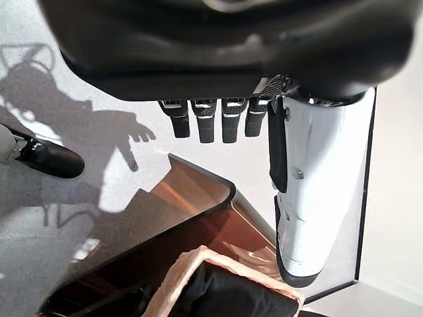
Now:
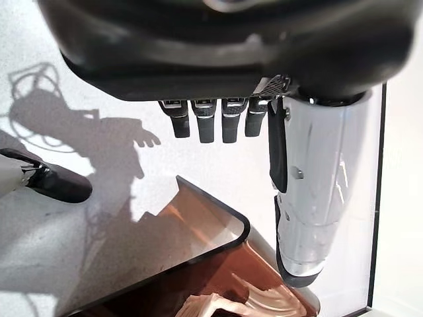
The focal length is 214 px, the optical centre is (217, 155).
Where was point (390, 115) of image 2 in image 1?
[382, 95]
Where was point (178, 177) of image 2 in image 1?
[170, 154]
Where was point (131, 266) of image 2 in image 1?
[127, 239]
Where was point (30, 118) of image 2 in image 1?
[18, 93]
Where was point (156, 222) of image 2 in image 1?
[150, 198]
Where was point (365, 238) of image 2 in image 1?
[354, 215]
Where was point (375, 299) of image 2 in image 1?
[361, 272]
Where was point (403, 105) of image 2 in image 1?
[395, 86]
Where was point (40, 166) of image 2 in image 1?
[31, 140]
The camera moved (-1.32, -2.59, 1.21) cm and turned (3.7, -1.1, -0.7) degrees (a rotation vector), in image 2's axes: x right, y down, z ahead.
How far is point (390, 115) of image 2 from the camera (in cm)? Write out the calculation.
Same point in image 1: (382, 95)
Lens distortion: small
With the camera's turn undone = (382, 95) rotated by (-3.7, 1.1, 0.7) degrees = (387, 111)
Disparity in y = 111 - 115 = -4 px, too small to triangulate
Depth: about 128.2 cm
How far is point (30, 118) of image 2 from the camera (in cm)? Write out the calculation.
Same point in image 1: (18, 93)
Lens distortion: small
With the camera's turn undone = (18, 93) rotated by (-3.7, 1.1, 0.7) degrees = (29, 106)
Disparity in y = 106 - 118 = -12 px
Pixels from centre = 106 - 155 = -49 px
Depth = (focal length * move down - pixels from centre * move ahead) / disparity = (214 * (-2.59) - (-49) * 1.21) / (-12) = (-554.26 - (-59.29)) / (-12) = -494.97 / (-12) = 41.2 cm
